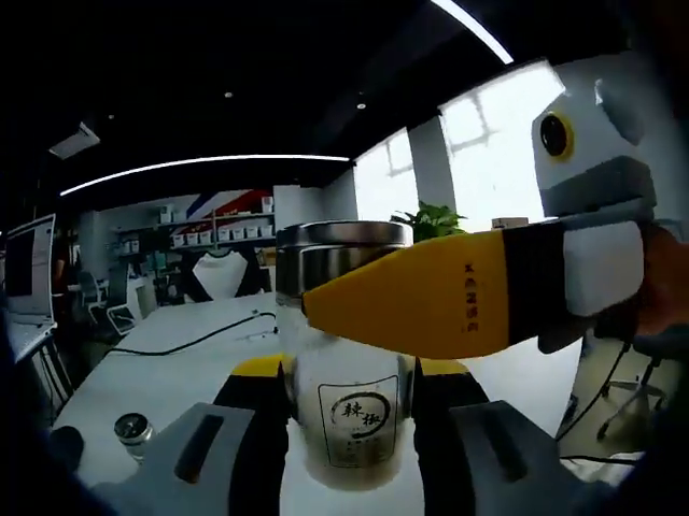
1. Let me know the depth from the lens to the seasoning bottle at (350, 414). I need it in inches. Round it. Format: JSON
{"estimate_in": 3}
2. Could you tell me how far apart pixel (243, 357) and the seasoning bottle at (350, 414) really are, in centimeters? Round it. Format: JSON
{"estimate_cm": 42}
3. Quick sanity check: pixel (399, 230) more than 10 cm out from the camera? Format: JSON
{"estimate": false}
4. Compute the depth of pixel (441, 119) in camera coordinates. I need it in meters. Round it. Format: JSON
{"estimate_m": 2.36}
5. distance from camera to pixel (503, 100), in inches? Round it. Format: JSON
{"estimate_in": 62}
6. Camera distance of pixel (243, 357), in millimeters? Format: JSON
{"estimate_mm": 398}
